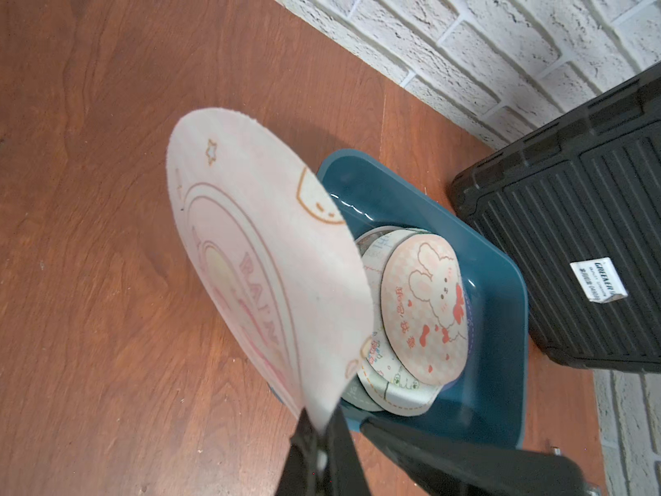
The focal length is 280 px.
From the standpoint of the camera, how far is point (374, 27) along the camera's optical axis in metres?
0.419

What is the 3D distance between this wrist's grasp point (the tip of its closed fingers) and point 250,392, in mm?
205

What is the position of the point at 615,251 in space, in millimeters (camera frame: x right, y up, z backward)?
(353, -4, -354)

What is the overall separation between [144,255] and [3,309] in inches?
3.75

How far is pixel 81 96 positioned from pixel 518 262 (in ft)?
1.901

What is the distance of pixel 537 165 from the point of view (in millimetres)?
359

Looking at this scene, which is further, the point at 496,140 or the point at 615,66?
the point at 496,140

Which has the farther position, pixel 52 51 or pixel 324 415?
pixel 52 51

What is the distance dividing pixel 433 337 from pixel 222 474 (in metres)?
0.265

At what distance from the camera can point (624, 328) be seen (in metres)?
0.395

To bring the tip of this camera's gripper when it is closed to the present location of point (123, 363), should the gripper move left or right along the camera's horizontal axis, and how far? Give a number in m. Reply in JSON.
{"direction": "left", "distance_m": 0.170}

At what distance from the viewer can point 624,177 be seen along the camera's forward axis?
0.313 metres

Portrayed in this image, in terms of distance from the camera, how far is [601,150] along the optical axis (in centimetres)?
31.3

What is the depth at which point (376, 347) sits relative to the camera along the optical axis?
0.314 metres

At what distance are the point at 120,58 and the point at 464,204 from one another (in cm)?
47.0

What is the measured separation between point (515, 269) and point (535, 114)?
303 millimetres

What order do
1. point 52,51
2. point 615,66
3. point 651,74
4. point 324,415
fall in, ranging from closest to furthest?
point 324,415
point 52,51
point 651,74
point 615,66

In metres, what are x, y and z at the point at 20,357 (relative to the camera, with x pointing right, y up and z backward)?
(-0.228, -0.075, -0.196)

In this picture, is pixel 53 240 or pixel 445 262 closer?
pixel 53 240

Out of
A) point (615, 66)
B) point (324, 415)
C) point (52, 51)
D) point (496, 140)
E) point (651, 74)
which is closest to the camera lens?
point (324, 415)

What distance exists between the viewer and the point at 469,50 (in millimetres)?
437

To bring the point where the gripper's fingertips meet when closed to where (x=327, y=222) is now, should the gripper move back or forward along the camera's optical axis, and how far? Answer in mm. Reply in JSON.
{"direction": "back", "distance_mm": 20}

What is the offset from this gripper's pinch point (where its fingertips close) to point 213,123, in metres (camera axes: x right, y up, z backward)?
(-0.031, 0.086, 0.015)

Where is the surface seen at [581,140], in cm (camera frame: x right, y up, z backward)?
(28.0, 11.2, -32.2)

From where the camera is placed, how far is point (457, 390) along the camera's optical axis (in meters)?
0.398

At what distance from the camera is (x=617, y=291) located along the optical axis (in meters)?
0.377

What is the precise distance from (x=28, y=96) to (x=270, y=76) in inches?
9.14
